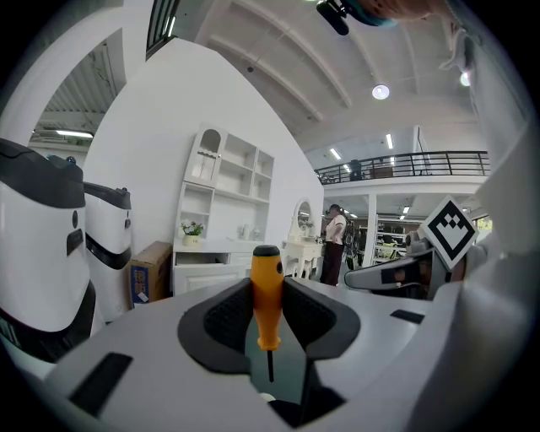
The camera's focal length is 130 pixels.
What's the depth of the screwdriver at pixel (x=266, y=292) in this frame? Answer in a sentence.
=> It's about 0.096 metres away.
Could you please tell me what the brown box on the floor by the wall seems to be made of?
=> Cardboard
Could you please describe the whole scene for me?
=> This is a wide-angle view inside a bright, high-ceilinged room with white walls and an upper level behind a dark railing. In the foreground, a black gripper holds a tool with an orange handle, with white robot-like machines to the left. White furniture stands along the wall, and a person is standing farther back.
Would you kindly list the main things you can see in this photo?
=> I can see a gripper holding an orange-handled tool, a white shelving unit, a plant, a box, a standing person, white machines and an upper level with a railing.
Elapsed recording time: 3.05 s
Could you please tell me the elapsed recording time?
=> 3.05 s
